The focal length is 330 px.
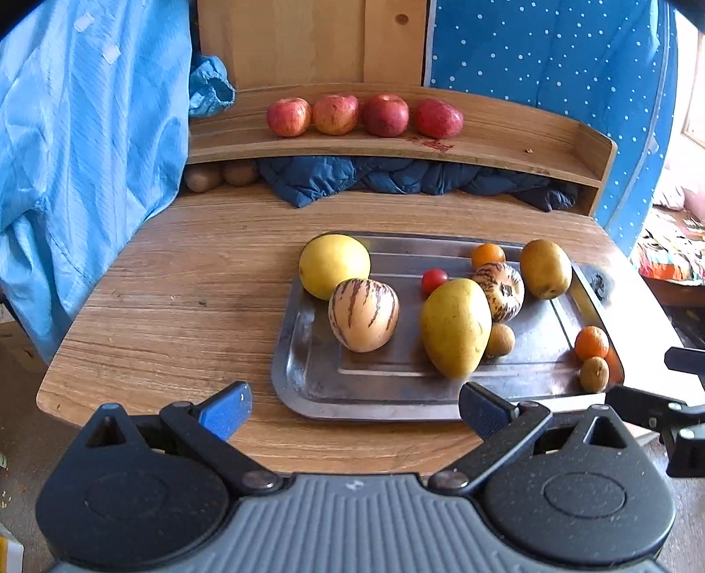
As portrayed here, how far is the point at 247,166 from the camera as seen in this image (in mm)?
424

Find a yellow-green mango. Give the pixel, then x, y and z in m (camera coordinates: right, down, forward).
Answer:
[455,326], at (0.068, 0.014, 0.215)

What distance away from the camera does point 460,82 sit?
1.324 feet

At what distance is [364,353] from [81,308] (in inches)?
12.53

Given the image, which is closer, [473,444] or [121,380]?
[473,444]

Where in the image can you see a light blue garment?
(89,154)

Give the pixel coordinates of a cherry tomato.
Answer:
(434, 280)

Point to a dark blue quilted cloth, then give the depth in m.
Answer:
(396, 176), 0.426 m

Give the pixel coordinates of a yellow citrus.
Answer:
(334, 264)

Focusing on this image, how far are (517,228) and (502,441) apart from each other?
1.267 ft

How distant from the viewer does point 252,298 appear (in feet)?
0.959

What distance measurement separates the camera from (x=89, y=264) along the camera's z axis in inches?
12.04

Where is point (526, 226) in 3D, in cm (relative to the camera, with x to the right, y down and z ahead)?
(23.4, -10.8, 39.4)

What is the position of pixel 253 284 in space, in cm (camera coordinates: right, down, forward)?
(-9.8, -2.1, 30.5)

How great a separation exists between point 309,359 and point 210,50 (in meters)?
0.507

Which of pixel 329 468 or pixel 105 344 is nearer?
pixel 329 468

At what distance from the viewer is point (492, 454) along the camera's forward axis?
0.224ft

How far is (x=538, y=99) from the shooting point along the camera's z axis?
41.1 centimetres

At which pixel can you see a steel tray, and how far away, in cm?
(308, 378), 23.7 cm

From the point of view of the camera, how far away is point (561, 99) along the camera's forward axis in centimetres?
39.6

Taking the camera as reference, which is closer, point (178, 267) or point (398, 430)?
point (398, 430)

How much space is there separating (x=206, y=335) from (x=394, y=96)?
396 mm

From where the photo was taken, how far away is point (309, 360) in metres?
0.247
